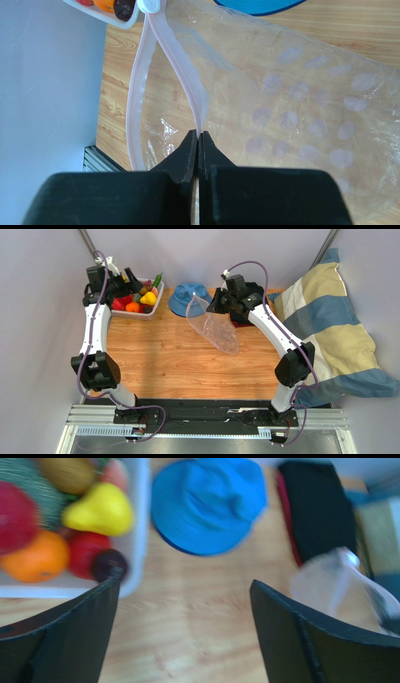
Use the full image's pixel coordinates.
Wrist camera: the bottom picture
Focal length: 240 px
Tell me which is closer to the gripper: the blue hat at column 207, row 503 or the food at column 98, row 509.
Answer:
the food
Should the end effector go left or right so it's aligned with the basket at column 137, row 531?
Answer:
left
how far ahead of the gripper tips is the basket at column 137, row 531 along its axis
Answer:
about 6.6 inches
